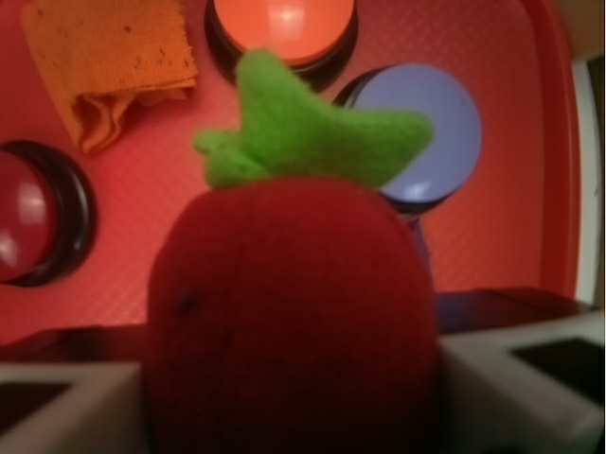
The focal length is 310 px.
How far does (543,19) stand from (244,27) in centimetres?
19.5

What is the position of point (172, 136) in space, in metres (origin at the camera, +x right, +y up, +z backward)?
(-0.067, 0.055, -0.180)

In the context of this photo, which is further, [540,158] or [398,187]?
[540,158]

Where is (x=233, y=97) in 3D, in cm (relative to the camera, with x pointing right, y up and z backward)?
(-3.2, 7.8, -18.0)

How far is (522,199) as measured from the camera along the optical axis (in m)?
0.19

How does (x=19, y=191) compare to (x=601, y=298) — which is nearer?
(x=19, y=191)

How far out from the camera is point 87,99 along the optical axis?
15.7cm

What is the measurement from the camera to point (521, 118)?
0.19 meters

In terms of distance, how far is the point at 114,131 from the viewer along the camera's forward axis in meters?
0.17

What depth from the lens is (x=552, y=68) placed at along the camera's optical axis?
7.06 inches

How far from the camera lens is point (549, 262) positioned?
188 mm

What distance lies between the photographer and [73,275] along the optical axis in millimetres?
182

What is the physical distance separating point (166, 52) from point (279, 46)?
5.6cm

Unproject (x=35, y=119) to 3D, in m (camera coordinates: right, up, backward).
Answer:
(-0.152, 0.068, -0.175)

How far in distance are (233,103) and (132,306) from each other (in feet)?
0.45

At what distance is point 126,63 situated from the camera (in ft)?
0.48

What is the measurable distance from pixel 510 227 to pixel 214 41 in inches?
8.20

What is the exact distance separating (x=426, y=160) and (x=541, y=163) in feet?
0.35

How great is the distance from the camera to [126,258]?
0.18m

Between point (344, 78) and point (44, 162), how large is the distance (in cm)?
17.5

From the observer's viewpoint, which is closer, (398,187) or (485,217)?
(398,187)
